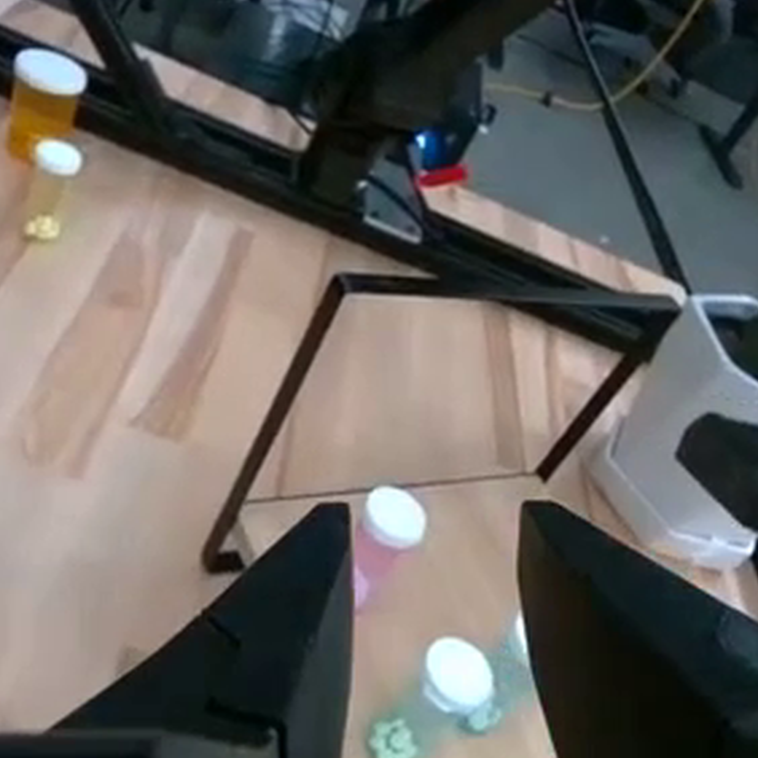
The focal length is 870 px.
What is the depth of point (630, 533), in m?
0.582
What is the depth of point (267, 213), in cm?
68.2
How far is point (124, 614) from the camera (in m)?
0.387
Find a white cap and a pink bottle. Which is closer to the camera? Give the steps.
White cap: pixel (44, 68), depth ~ 57.3 cm
Pink bottle: pixel (391, 522), depth ~ 34.5 cm
Depths: 34.5 < 57.3
Closer: pink bottle
